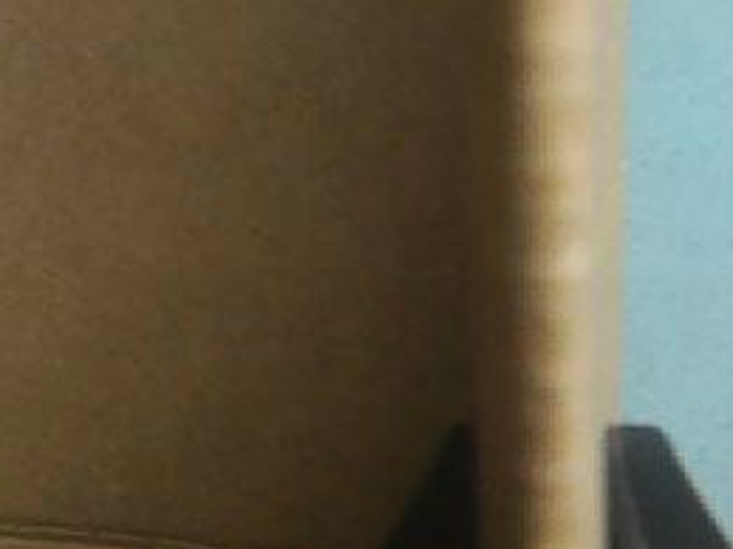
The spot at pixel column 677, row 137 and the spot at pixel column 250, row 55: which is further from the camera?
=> spot at pixel column 677, row 137
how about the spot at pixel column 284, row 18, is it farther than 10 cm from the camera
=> Yes
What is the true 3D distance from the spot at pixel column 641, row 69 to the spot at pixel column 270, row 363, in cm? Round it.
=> 24
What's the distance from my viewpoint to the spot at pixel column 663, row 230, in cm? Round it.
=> 37
